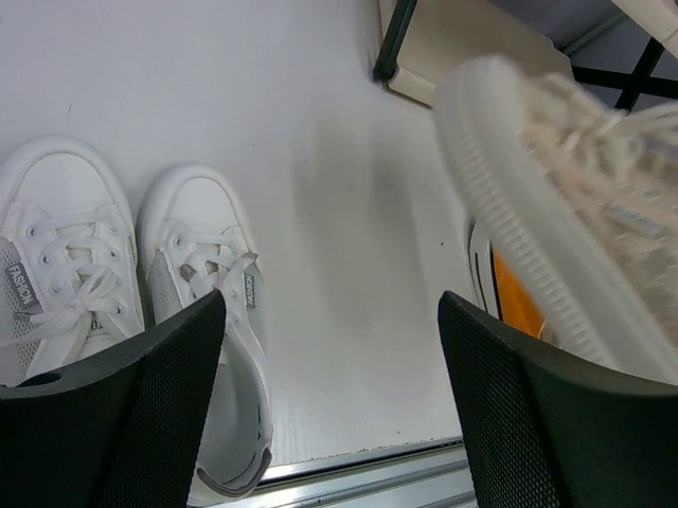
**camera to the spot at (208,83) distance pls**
15.0 in

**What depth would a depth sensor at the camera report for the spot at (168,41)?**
14.7 in

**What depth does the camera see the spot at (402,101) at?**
20.4 in

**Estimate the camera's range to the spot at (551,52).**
29.3 in

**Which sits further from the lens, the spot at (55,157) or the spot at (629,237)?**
the spot at (55,157)

